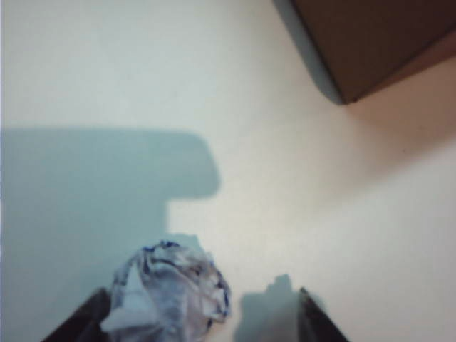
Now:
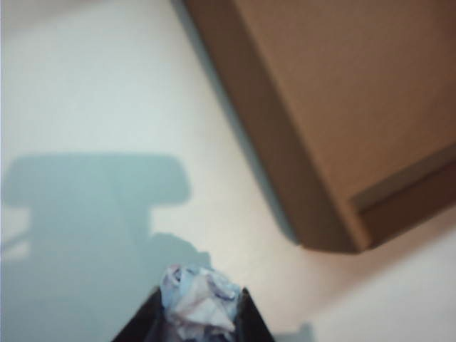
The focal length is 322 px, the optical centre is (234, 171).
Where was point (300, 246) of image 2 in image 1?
[344, 106]
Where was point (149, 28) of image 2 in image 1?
out of view
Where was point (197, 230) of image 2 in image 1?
[210, 81]
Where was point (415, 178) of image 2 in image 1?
out of view
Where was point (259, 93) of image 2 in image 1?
out of view
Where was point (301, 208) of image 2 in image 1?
[360, 11]
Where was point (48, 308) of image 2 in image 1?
[13, 168]
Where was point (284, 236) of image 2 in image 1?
[324, 94]
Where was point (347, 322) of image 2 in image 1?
[403, 204]
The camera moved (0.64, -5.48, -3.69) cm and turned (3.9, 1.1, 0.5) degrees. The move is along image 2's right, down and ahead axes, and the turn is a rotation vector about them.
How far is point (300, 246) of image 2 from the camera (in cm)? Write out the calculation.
Match in image 1: (344, 106)
Lens distortion: small
With the camera's turn undone = (344, 106) rotated by (-3.9, -1.1, -0.5) degrees = (335, 128)
Parallax in y = 128 - 246 = -118 px
Pixels from centre = 128 - 171 = -43 px
Depth = (focal length · move down - pixels from centre · move ahead) / parallax = (322 · (-5.48) - (-43) · (-3.69)) / (-118) = (-1764.56 - 158.67) / (-118) = -1923.23 / (-118) = 16.3 cm
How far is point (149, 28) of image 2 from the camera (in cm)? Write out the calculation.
Match in image 1: out of view, so can't triangulate
Depth ≈ 17.3 cm
